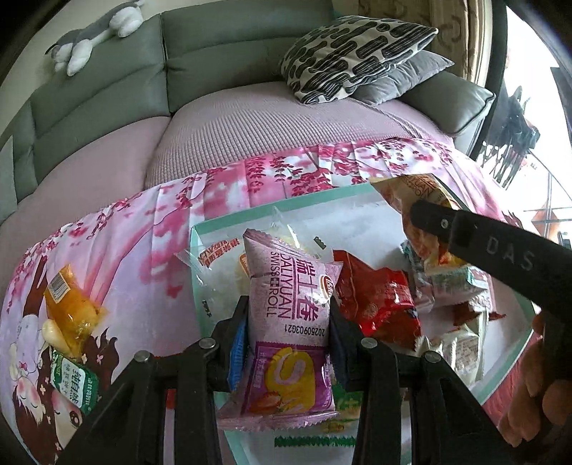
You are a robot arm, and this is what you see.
does the camera sit more than 27 cm from the spot at pixel (367, 67) yes
is the spot at pixel (419, 123) further away than 20 cm from cam yes
camera-to-spot at pixel (221, 314) minus camera-to-spot at pixel (335, 316) in centimetres? The spot at pixel (221, 314) sits 3.6 cm further back.
quick q: the spot at pixel (440, 91) under 20 cm from the cam? no
As seen in the photo, which lies farther from the camera: the spot at pixel (315, 251) or the spot at pixel (115, 189)? The spot at pixel (115, 189), by depth.
